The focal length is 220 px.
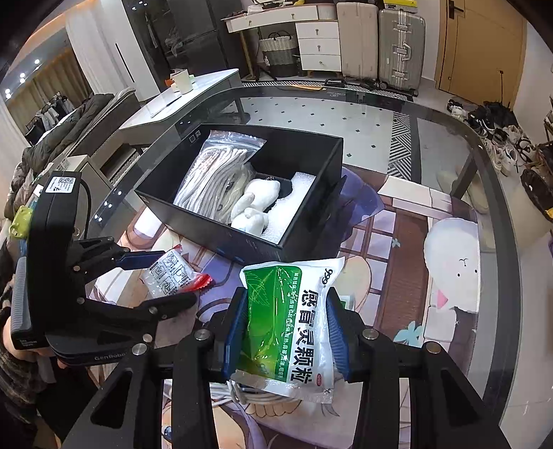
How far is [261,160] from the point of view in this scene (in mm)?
249

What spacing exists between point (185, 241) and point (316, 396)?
0.21 m

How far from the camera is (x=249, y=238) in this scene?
0.13 meters

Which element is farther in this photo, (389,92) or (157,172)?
(389,92)

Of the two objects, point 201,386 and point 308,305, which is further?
point 308,305

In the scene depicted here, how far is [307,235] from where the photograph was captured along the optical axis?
0.16 meters

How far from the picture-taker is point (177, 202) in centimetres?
21.5

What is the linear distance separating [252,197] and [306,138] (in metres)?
0.08

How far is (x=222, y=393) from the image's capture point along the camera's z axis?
0.443 ft

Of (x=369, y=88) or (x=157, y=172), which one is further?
(x=369, y=88)

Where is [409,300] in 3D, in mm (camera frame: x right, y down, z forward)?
(116, 65, 155)

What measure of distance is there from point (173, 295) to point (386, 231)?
0.691ft

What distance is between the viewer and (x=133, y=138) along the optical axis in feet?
3.23

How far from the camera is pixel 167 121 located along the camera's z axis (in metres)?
0.79

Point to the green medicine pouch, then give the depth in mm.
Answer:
(289, 321), 103 mm

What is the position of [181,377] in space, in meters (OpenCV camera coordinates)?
(-0.031, 0.048, 0.051)

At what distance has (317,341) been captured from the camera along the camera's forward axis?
0.310ft

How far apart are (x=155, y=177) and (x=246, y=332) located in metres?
0.20
